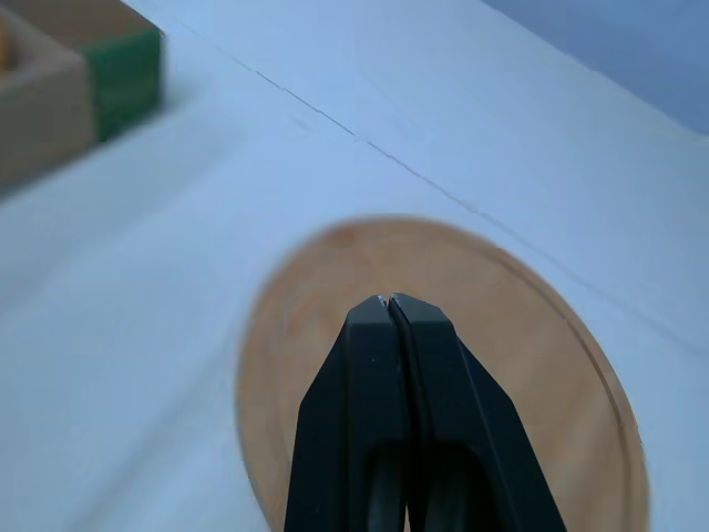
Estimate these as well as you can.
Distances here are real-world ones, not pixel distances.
The segment joining the spot at pixel (33, 277) and the spot at pixel (85, 68) has a length of ten centimetres.
Out of the spot at pixel (124, 396) and the spot at pixel (526, 269), the one further from the camera is the spot at pixel (526, 269).
Looking through the camera, the spot at pixel (106, 234) is about twenty centimetres away.
Looking through the camera, the spot at pixel (197, 151) is about twenty-five centimetres away.
Of the spot at pixel (33, 277) and the spot at pixel (183, 113), the one sitting further away is the spot at pixel (183, 113).
In camera coordinates, the spot at pixel (85, 68) has a depth of twenty centimetres.
Measured in 3D, the distance from the spot at pixel (197, 151) to the spot at pixel (183, 113) is three centimetres.
